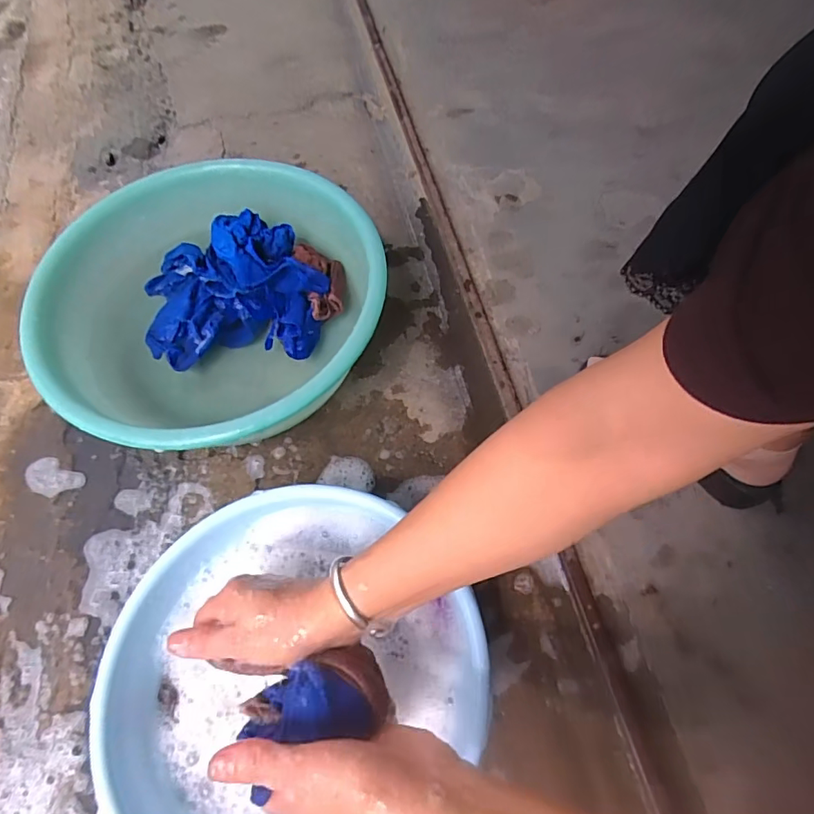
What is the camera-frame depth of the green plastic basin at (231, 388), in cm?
56.0
